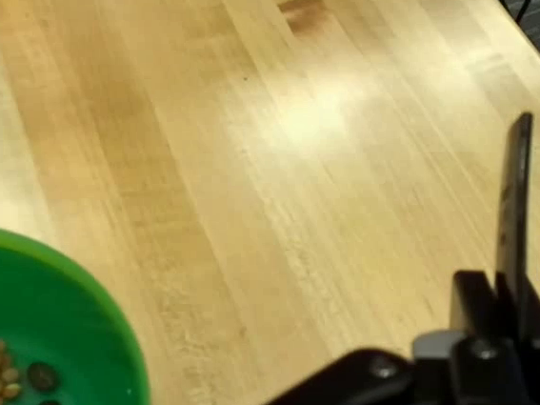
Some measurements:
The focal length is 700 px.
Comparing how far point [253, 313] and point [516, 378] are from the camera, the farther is point [253, 313].
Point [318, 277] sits twenty-eight centimetres from the camera.
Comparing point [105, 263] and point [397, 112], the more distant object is point [397, 112].
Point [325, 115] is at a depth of thirty-three centimetres.
